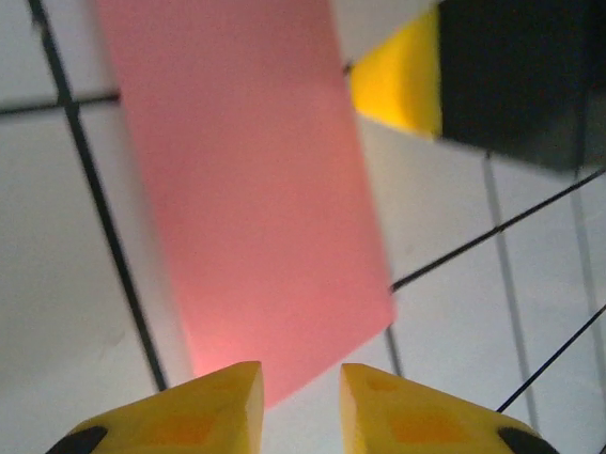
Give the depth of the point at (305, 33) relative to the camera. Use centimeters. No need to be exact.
17
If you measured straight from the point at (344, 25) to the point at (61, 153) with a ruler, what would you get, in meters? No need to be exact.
0.13
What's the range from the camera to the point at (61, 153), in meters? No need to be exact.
0.12
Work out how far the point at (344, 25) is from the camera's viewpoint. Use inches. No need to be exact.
7
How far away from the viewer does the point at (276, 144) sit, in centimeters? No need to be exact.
16
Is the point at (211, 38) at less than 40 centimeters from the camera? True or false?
True
